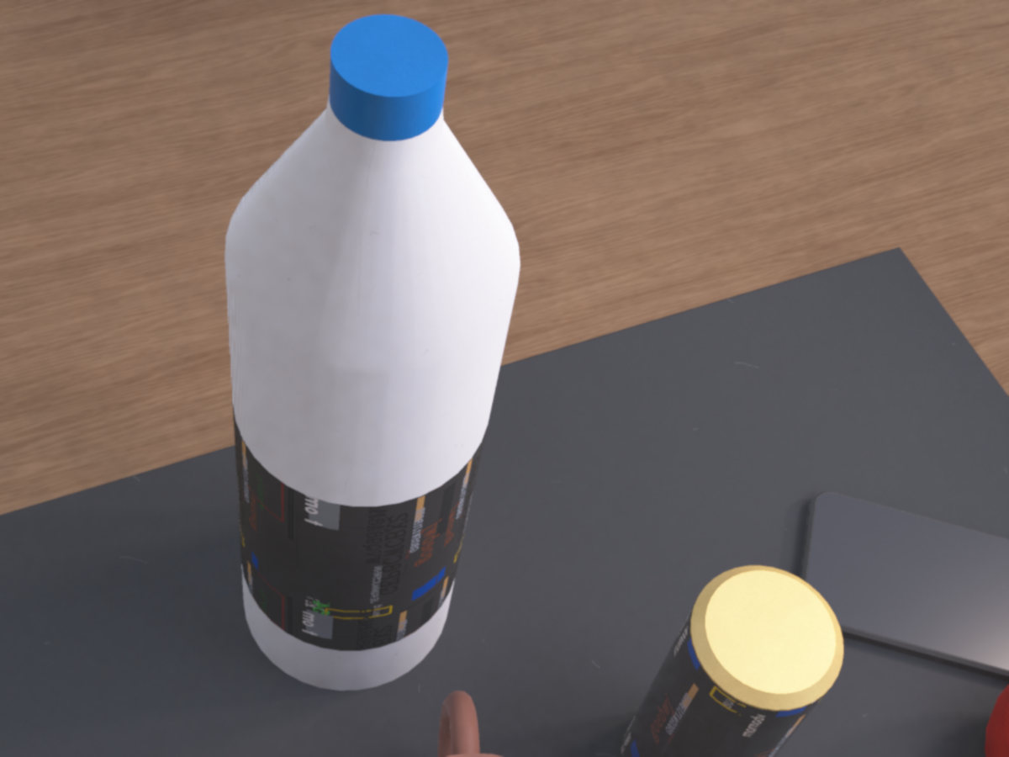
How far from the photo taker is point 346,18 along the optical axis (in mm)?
2134

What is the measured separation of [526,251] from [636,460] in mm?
1264

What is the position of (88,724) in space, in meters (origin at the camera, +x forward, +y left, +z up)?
(0.574, 0.166, -0.138)

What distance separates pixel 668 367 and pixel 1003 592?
0.615ft

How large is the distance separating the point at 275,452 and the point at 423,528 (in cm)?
6.5

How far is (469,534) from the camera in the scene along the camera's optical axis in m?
0.644

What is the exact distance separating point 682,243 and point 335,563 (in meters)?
1.514

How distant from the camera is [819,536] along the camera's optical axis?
0.657m

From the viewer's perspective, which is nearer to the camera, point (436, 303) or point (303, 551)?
point (436, 303)

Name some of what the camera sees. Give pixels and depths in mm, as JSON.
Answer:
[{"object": "bottle", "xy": [363, 364], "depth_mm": 405}]

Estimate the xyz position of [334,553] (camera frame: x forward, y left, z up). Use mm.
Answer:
(496, 59, -60)

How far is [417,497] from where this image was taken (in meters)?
0.474

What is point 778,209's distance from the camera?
2.025m

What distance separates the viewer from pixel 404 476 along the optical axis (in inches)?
18.05

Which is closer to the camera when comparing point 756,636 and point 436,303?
point 436,303

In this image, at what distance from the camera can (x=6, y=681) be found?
0.580 metres

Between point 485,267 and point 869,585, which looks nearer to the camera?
point 485,267

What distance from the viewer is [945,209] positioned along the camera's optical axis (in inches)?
81.29
